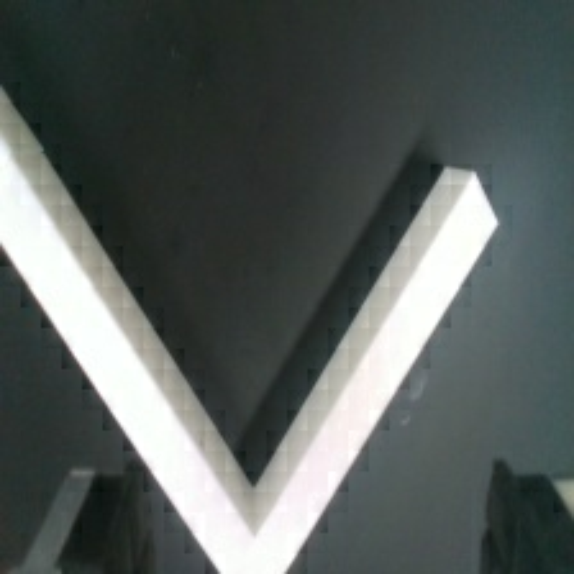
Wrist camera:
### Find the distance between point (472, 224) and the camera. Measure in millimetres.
204 mm.

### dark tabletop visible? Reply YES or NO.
YES.

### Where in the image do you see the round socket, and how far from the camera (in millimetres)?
No round socket in view.

